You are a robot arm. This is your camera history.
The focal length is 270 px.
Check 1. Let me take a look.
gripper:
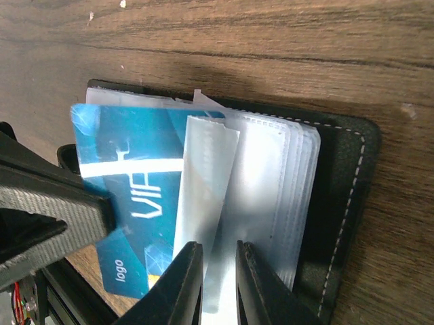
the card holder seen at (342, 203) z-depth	3.0 inches.
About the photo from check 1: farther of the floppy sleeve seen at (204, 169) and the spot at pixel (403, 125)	The floppy sleeve seen at (204, 169).
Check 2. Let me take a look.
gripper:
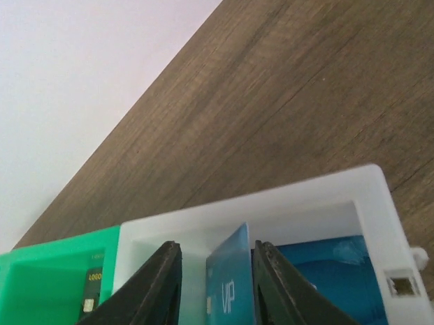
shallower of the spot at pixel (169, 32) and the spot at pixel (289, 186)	The spot at pixel (289, 186).
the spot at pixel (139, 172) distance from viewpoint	10.9 inches.
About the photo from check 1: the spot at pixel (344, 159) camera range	2.9 inches.
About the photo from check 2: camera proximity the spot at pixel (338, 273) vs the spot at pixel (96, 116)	The spot at pixel (338, 273).
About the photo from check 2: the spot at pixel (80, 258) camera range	7.0 inches.
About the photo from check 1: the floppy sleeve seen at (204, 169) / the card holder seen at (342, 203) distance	1.7 inches.
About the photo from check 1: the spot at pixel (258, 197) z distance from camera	3.3 inches.
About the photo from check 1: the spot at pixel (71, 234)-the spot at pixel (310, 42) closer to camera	The spot at pixel (310, 42).
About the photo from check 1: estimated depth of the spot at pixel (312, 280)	3.3 inches.
